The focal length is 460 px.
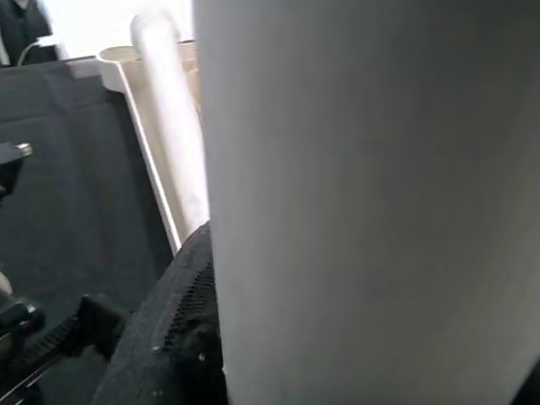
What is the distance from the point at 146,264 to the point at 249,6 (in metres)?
0.294

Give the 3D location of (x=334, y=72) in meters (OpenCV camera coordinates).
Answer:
(0.006, -0.013, 0.044)

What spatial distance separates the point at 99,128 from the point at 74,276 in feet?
0.637

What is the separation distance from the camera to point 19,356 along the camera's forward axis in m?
0.188

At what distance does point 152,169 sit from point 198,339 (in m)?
0.296

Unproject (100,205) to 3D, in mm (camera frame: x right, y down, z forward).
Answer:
(-133, 2, 362)

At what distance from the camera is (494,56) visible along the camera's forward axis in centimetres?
4.0

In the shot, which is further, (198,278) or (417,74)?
(198,278)

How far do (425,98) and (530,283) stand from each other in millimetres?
28

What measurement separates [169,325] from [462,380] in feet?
0.132

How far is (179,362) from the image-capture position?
0.062m

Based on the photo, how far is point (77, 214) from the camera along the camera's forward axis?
354mm

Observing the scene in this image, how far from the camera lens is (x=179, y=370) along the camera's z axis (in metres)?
0.061

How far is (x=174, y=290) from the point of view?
0.222ft

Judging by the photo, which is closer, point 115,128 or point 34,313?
point 34,313

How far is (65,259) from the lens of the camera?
320 millimetres

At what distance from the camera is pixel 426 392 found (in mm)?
62

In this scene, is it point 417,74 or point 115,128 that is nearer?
point 417,74

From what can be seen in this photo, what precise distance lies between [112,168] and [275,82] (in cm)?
38.0

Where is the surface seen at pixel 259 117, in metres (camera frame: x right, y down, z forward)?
(-0.001, -0.009, 0.050)

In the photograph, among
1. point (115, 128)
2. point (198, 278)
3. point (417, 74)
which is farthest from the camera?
point (115, 128)

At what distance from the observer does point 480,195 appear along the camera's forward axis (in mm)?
47

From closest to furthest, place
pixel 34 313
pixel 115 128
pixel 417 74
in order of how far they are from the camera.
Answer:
pixel 417 74 → pixel 34 313 → pixel 115 128
